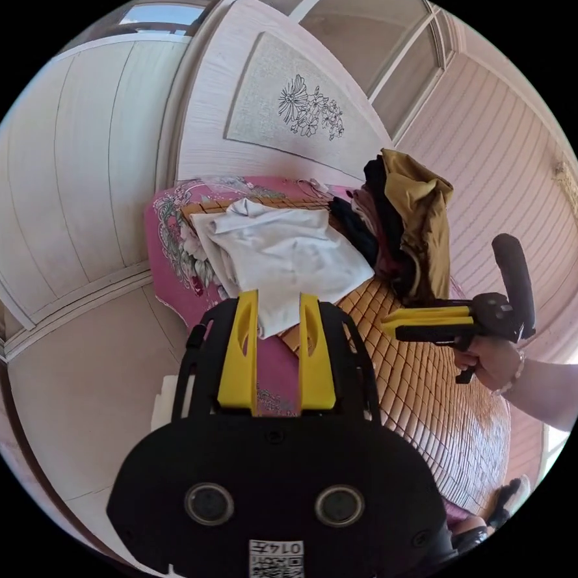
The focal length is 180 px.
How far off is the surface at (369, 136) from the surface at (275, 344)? 120.1 cm.
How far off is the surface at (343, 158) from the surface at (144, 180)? 91.5 cm.
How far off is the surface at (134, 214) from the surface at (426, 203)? 92.0 cm.
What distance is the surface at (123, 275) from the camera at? 62.1 cm.
